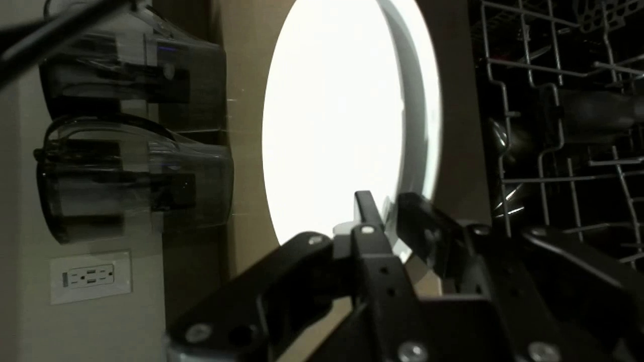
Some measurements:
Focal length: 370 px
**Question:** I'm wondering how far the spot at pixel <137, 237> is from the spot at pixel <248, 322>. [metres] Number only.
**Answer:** 0.701

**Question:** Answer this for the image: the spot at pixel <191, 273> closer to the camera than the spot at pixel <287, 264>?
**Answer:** no

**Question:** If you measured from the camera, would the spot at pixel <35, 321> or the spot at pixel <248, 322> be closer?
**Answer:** spot at pixel <248, 322>

